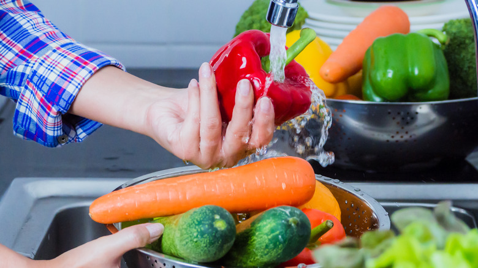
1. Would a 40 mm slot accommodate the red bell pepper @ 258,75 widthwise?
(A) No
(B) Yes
A
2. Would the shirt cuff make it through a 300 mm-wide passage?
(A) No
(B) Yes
B
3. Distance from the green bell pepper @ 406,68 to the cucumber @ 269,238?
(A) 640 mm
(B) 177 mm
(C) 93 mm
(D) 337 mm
D
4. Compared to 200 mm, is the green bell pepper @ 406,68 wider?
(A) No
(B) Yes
A
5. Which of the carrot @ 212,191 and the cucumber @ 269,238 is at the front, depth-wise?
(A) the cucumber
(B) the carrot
A
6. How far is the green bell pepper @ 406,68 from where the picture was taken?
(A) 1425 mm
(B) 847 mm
B
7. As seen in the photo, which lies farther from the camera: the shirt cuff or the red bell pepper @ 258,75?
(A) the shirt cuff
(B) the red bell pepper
A
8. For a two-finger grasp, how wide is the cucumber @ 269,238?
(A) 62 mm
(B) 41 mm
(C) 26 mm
B
